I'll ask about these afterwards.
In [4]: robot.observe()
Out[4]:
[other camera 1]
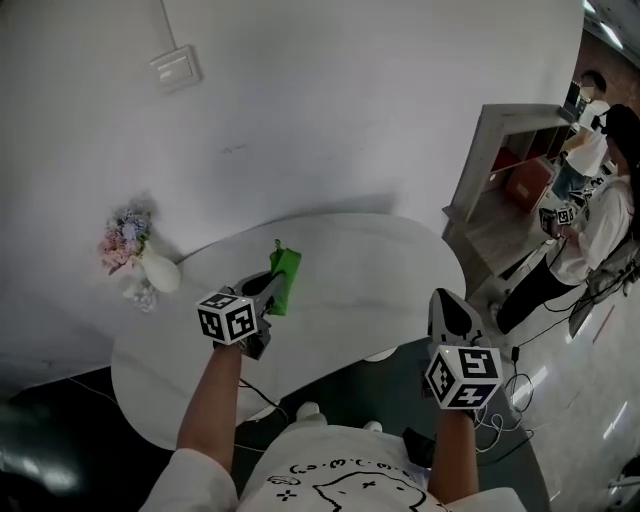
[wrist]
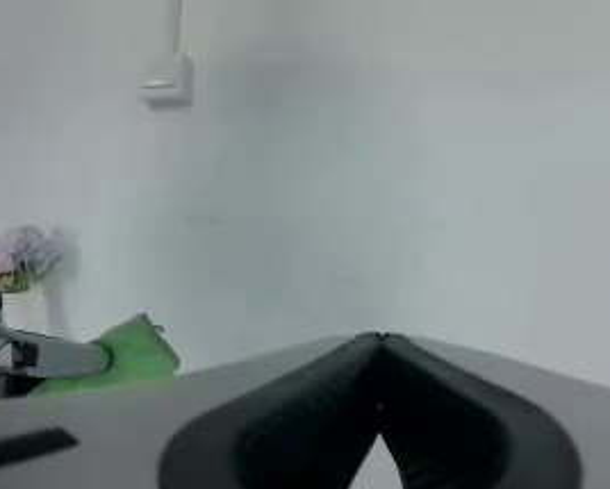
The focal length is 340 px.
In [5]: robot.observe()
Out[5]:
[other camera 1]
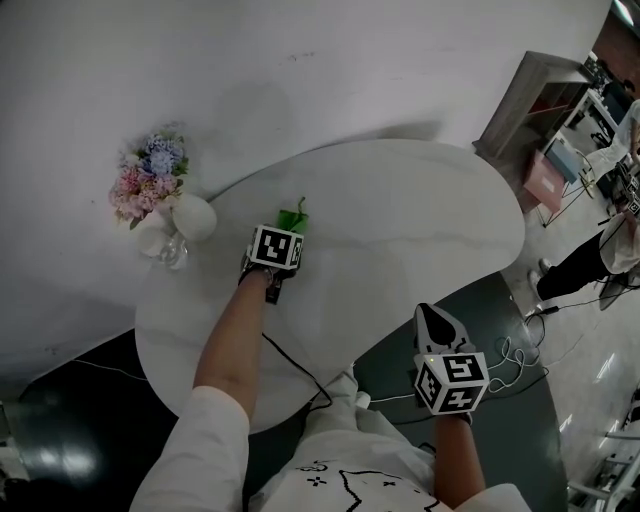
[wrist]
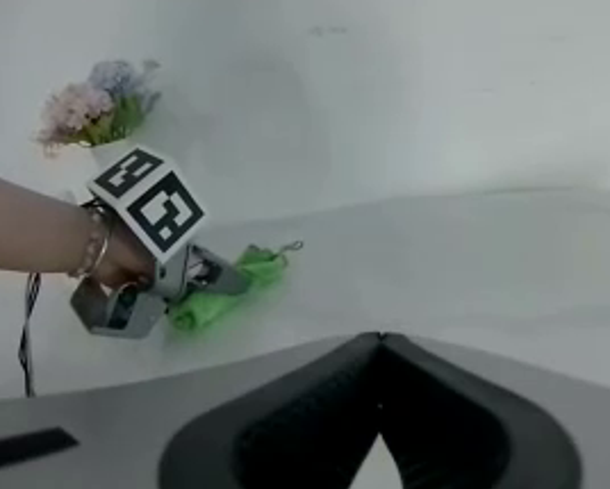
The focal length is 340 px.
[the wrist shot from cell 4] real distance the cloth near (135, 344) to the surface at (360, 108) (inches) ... 20.3
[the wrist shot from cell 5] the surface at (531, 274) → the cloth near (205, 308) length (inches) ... 13.8
